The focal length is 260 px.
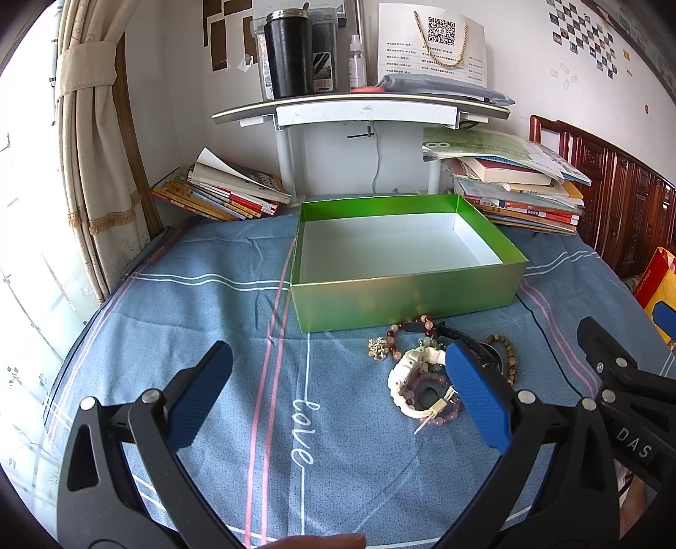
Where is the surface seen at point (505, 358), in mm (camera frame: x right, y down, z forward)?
(186, 100, 232)

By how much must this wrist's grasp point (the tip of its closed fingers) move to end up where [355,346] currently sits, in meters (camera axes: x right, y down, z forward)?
(0.019, 0.050, 0.141)

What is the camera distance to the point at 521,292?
0.309 m

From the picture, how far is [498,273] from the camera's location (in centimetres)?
25.5

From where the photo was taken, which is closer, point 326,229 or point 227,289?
point 227,289

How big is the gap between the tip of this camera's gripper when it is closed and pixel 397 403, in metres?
0.120

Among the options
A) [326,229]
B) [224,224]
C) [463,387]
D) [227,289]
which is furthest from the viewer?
[224,224]

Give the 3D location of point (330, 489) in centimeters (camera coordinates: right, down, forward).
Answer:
(-0.6, 17.6, 15.1)

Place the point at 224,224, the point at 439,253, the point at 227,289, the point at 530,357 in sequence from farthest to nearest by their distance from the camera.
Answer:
1. the point at 224,224
2. the point at 439,253
3. the point at 227,289
4. the point at 530,357

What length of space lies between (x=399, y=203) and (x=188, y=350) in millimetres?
382

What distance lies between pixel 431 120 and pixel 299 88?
202mm

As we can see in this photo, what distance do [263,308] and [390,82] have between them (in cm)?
38.2

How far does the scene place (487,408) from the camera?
0.220 feet

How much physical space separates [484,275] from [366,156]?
46.3 centimetres

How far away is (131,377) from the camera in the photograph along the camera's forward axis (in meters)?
0.228

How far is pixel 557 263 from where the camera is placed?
1.101 feet

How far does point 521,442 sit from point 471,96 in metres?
0.428

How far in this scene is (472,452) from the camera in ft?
0.524

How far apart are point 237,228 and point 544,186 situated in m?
0.629

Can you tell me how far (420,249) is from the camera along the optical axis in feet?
1.345

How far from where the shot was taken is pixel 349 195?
653 mm

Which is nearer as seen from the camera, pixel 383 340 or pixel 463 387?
pixel 463 387

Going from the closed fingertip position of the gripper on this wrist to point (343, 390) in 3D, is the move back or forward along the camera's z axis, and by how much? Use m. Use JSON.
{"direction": "forward", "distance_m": 0.099}

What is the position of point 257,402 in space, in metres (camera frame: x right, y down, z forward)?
(-0.077, 0.130, 0.219)

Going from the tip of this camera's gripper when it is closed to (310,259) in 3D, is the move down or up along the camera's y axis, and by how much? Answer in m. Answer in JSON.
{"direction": "up", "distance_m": 0.049}

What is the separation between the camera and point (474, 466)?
148 mm

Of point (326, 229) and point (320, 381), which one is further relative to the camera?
point (326, 229)
